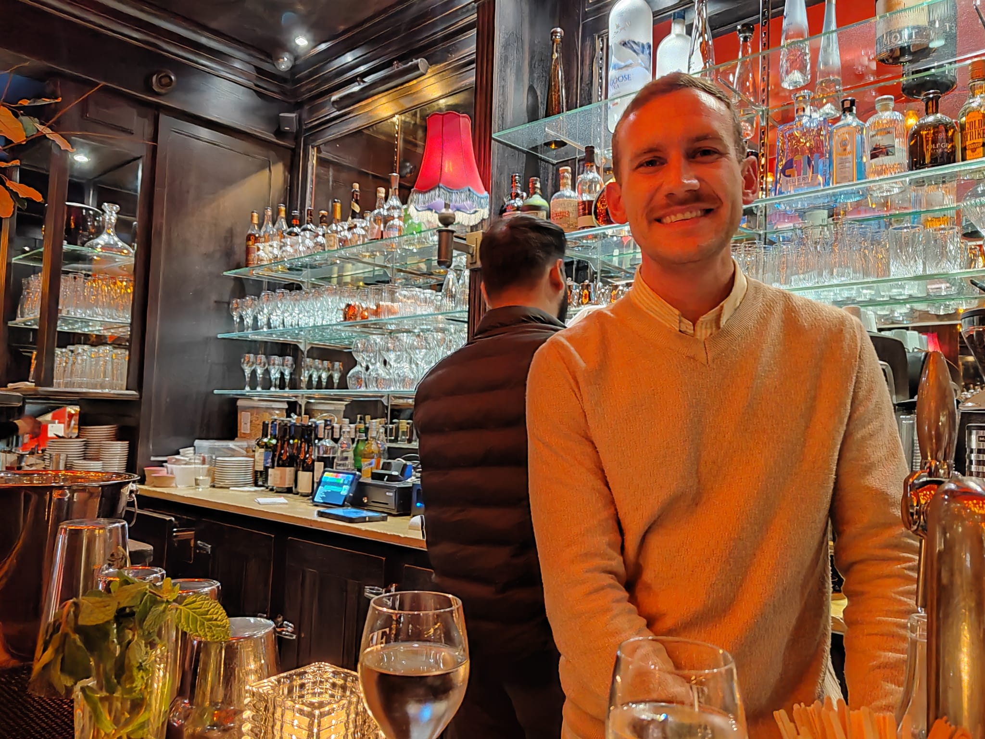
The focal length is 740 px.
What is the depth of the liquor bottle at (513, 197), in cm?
306.6
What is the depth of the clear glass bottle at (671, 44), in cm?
284.6
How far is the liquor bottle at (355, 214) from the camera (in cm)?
401.2
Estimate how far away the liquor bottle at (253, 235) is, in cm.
454.7
